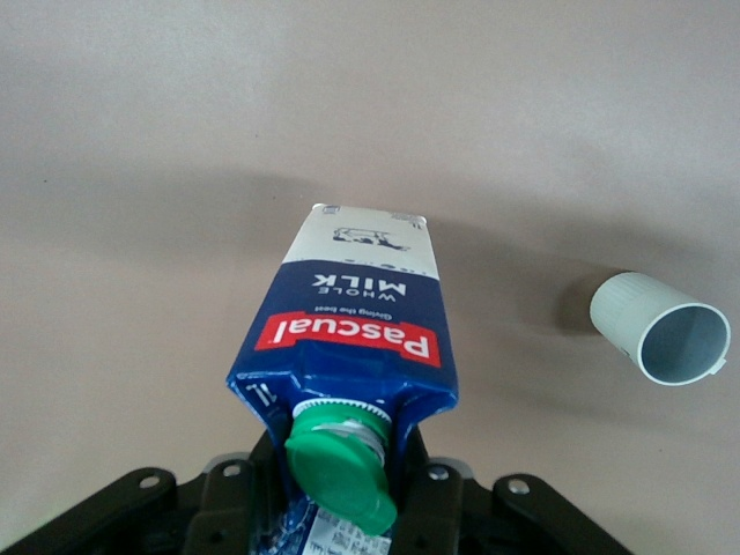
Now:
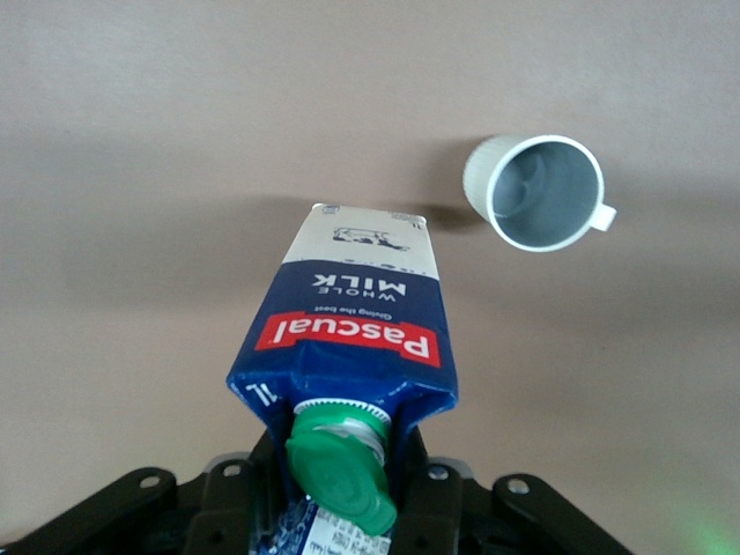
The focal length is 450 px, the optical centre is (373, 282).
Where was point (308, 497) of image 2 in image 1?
moved
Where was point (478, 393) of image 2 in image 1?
[549, 471]
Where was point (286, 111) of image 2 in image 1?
[466, 220]
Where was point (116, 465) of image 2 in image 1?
hidden
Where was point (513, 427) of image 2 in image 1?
hidden
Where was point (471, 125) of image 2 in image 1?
[609, 260]
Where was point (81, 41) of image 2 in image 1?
[315, 130]
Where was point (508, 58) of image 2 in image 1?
[653, 215]
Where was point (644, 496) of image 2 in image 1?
out of view
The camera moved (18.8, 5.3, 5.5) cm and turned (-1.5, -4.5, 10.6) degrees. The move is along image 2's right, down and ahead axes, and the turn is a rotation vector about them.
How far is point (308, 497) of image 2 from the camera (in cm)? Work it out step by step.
In image 1: it moved, so can't triangulate
Depth by eye ~ 12.7 cm
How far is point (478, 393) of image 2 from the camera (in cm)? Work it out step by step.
In image 1: (549, 471)
Lens distortion: small
Corrected for the turn = (549, 471) rotated by (1.5, 4.5, -10.6) degrees = (621, 424)
Disparity in x = 621 - 478 = 143 px
Pixels from centre = 621 - 373 = 248 px
Depth = (focal length * move right - pixels from centre * move ahead) / disparity = (450 * 18.8 - 248 * 5.5) / 143 = (8460 - 1364) / 143 = 7096 / 143 = 49.6 cm
